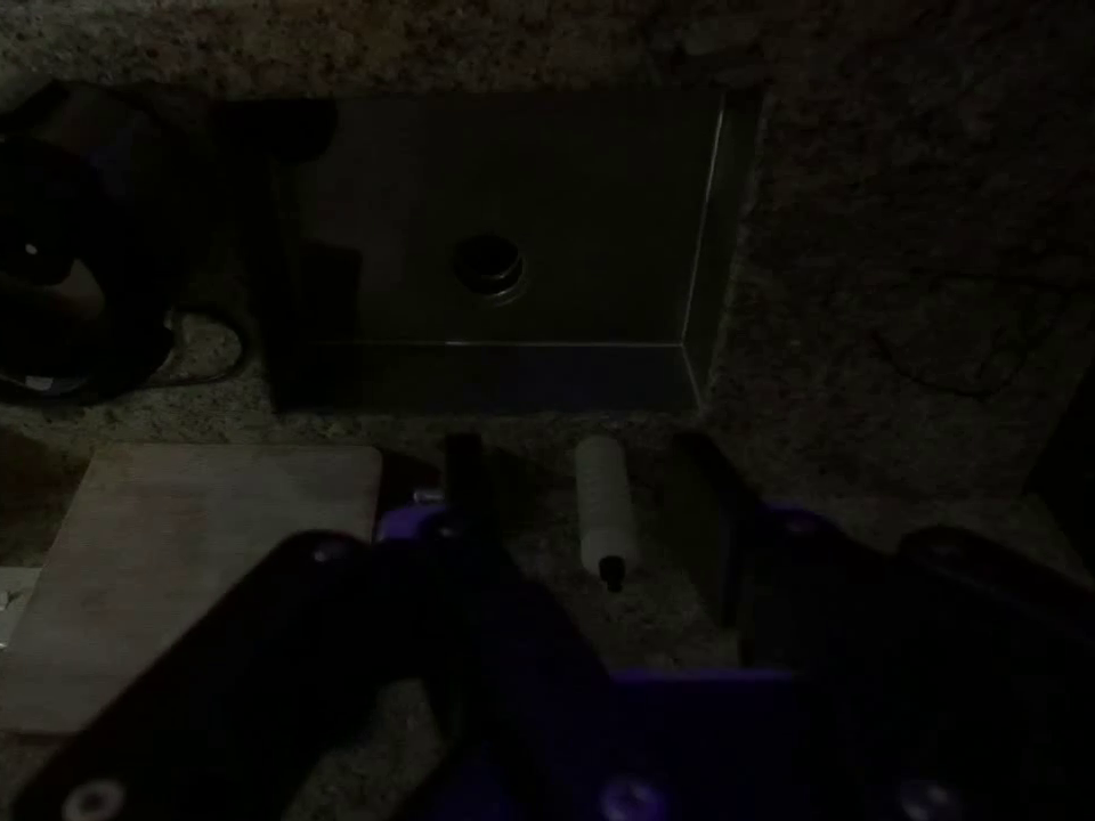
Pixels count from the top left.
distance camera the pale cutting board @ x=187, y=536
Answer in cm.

Looks like 99 cm.

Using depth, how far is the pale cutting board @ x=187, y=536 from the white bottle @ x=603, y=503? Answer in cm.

Close to 49 cm.

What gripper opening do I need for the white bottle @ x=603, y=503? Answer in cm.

Approximately 6 cm.

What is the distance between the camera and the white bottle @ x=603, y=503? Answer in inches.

Its depth is about 37 in.

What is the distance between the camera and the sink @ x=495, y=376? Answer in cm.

It's about 109 cm away.

